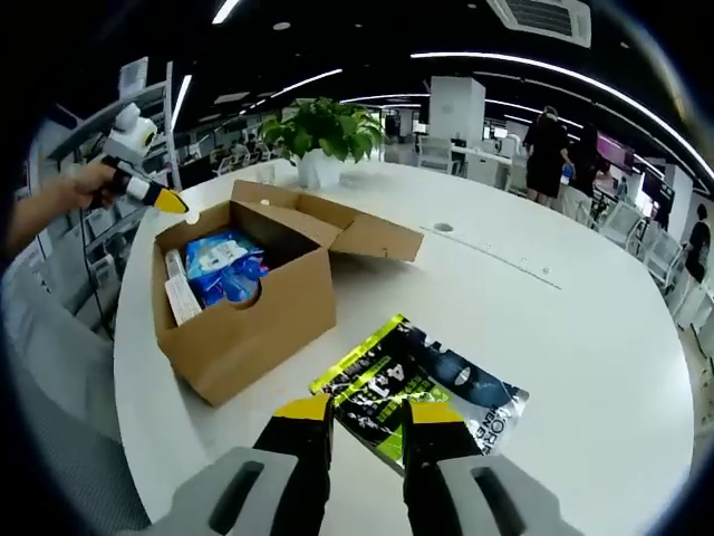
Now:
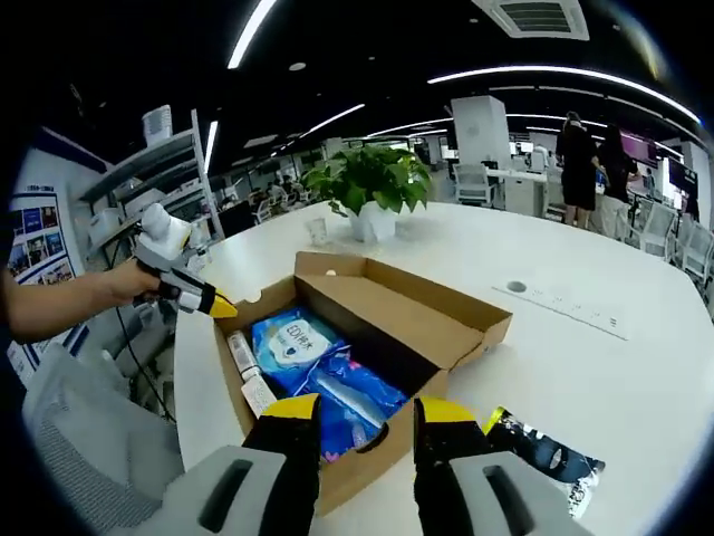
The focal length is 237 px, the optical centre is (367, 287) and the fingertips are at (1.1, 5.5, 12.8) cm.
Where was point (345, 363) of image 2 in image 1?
[255, 265]
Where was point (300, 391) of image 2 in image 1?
[212, 286]
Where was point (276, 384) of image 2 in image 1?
[195, 284]
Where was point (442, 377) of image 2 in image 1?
[321, 256]
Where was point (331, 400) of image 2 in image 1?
[234, 287]
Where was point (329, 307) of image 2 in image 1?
[255, 225]
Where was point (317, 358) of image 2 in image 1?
[234, 263]
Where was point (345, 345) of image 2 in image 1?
[259, 250]
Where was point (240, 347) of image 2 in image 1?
[174, 261]
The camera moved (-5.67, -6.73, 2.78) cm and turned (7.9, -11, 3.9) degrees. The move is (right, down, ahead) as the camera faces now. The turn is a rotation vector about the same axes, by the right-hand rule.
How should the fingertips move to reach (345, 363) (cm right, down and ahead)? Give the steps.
In image 1: (255, 265)
Lens distortion: too large to triangulate
Estimated depth ≈ 25.2 cm
Right of the camera ≈ -2.4 cm
Down from the camera ≈ 8.4 cm
Offset = (right, down, depth) - fingertips = (-2.4, 8.4, 25.2) - (1.1, 5.5, 12.8) = (-3.5, 2.9, 12.4) cm
Between the fingers? no
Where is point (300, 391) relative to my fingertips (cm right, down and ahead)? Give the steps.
In image 1: (212, 286)
Lens distortion: too large to triangulate
Estimated depth ≈ 22.6 cm
Right of the camera ≈ -7.0 cm
Down from the camera ≈ 11.0 cm
Offset = (right, down, depth) - fingertips = (-7.0, 11.0, 22.6) - (1.1, 5.5, 12.8) = (-8.1, 5.5, 9.8) cm
Between the fingers? no
